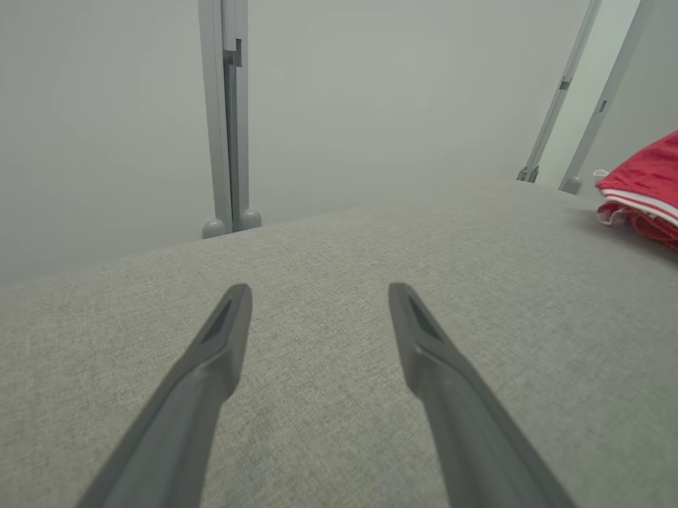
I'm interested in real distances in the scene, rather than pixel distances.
The distance of point <75, 63> from point <445, 44> is about 674mm.
From the lens, the metal post at <227, 113> is about 550mm away.
Point <75, 63> lies at roughly 392mm from the camera.
